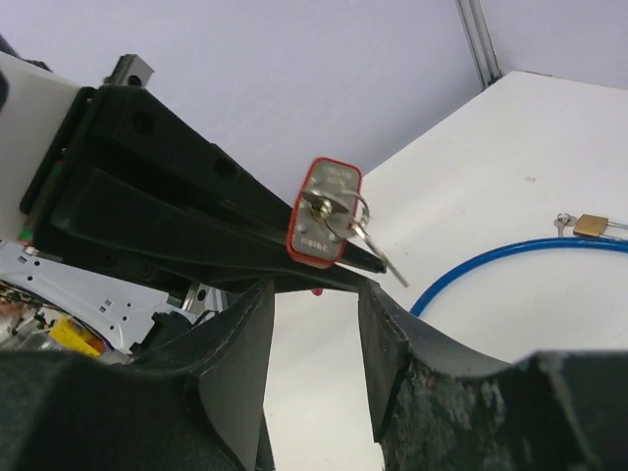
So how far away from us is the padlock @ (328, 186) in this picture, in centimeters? The camera is 12.3 cm from the padlock @ (328, 186).
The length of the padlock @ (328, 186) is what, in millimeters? 34 mm or so.
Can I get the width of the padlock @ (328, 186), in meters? I'd say 0.019 m.
